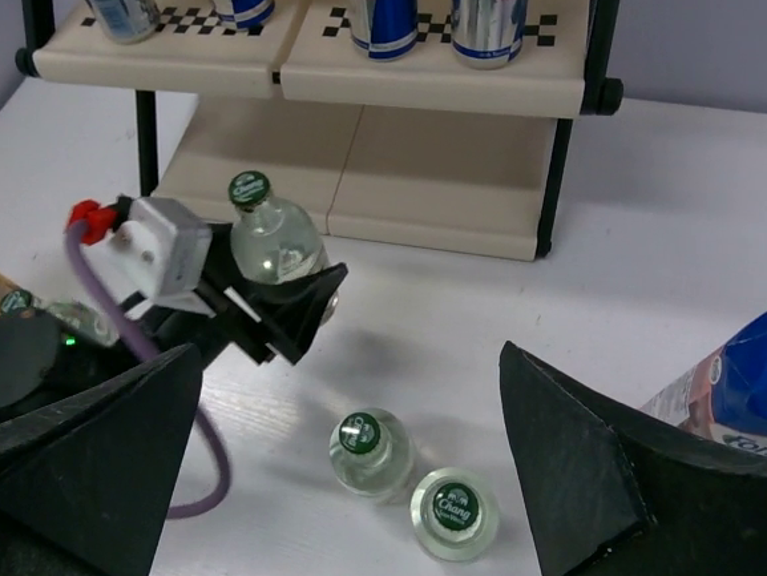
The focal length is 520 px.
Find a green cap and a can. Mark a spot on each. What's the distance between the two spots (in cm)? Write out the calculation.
Green cap: pixel (453, 506), depth ~ 30.6 cm
Can: pixel (383, 3), depth ~ 36.0 cm
Gap in the image plane ~ 32.9 cm
Depth gap = 36.0 - 30.6 = 5.4 cm
Straight-line distance = sqrt(gap in the image plane**2 + depth gap**2) = sqrt(32.9**2 + 5.4**2) = 33.3 cm
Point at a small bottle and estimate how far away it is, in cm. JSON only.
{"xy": [371, 448], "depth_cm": 33.0}
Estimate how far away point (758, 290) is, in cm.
51.6
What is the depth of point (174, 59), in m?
0.436
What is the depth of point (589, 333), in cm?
51.9
